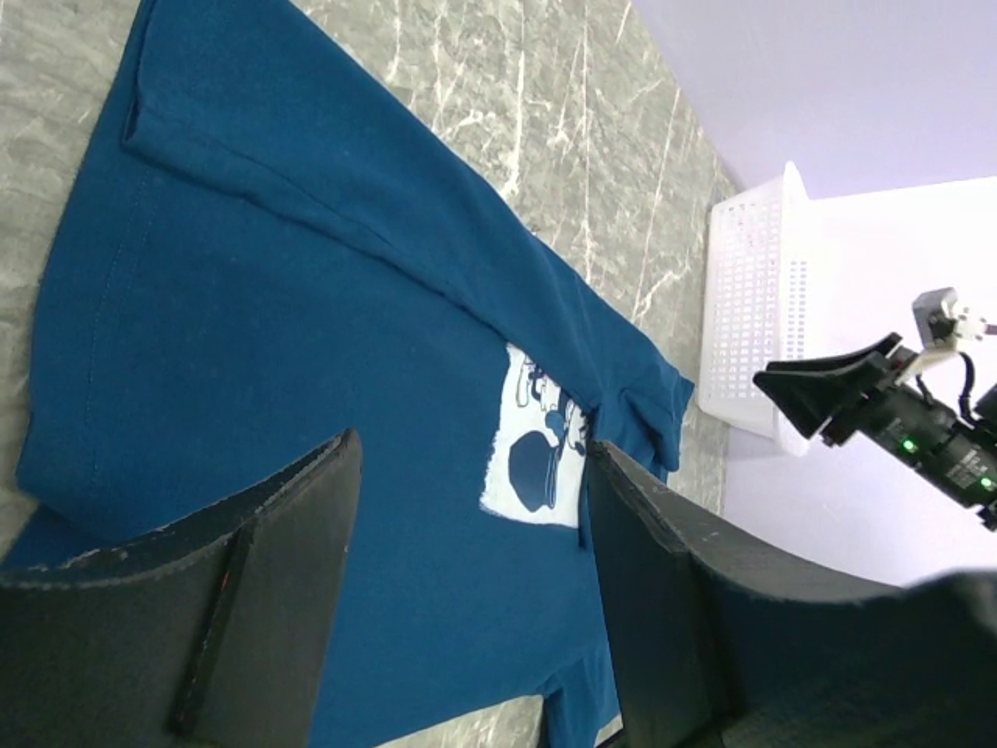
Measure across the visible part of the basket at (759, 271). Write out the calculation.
True span ~ 30.3 cm
Edges: (752, 432), (759, 188)
Apparent span = sqrt((759 - 752)**2 + (432 - 188)**2) = 244 px
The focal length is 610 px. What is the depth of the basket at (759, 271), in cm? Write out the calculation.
Depth = focal length * true span / apparent span = 610 * 30.3 / 244 = 75.8 cm
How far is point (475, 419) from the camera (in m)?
0.386
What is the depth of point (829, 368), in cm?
58.5
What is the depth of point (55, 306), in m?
0.196
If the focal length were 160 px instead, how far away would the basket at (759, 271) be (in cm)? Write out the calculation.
Depth = focal length * true span / apparent span = 160 * 30.3 / 244 = 19.9 cm
